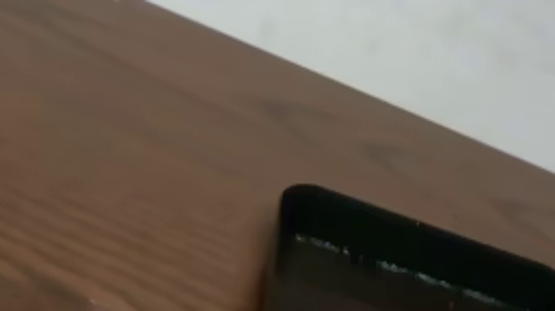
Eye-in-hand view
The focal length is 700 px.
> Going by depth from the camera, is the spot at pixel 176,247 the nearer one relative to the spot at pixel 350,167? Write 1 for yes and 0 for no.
1
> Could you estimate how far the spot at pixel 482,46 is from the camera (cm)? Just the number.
57.2
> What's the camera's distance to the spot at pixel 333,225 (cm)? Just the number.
38.8
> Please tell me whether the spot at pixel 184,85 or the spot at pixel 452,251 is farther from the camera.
spot at pixel 184,85
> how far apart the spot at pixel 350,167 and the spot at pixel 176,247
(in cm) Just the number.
17.0
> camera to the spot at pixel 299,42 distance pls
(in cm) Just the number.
59.5
